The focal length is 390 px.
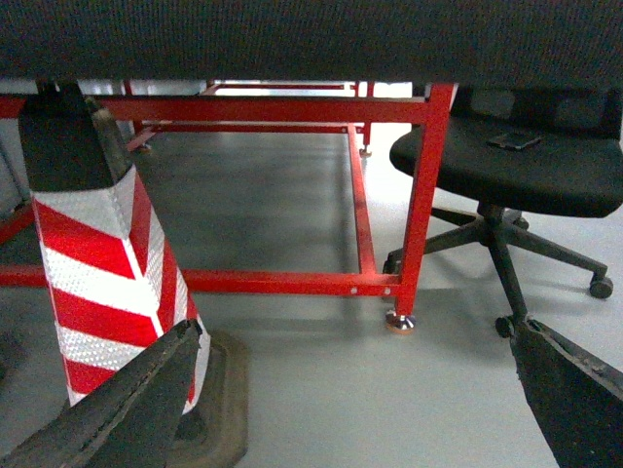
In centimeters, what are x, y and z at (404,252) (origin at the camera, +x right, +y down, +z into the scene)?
(20.2, 2.1, 90.5)

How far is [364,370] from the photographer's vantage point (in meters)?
0.91

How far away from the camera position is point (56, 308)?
22.45 inches

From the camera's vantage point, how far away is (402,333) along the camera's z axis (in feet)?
3.30

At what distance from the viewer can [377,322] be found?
1.04m

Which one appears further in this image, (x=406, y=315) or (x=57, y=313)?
(x=406, y=315)

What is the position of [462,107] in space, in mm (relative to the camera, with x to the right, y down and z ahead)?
(450, -418, 1201)

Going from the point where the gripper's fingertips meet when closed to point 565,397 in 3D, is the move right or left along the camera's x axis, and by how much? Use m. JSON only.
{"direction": "right", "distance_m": 0.042}

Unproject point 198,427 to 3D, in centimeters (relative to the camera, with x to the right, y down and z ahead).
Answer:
(-21.9, 34.0, 71.6)

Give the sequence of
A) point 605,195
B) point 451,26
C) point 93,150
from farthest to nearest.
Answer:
point 605,195 > point 93,150 > point 451,26

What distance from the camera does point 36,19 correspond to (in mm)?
127

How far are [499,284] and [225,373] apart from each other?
838mm

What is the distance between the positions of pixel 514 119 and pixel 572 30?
45.72 inches

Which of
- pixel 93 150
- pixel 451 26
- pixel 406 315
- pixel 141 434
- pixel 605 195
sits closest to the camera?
pixel 141 434

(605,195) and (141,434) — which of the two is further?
(605,195)

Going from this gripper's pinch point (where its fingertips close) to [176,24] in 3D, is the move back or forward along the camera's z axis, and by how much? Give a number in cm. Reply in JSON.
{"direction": "forward", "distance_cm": 2.3}

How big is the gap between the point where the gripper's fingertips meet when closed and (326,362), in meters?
0.87

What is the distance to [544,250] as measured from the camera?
1.13 meters

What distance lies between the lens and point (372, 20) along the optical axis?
0.410ft

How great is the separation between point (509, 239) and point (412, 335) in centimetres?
43.0

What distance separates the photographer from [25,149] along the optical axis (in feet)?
1.60

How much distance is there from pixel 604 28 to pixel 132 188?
23.17 inches

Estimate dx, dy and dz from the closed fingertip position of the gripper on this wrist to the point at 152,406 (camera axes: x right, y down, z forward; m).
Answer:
(-0.044, 0.011, -0.020)

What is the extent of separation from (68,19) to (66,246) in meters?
0.49

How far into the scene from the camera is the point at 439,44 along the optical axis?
0.13m
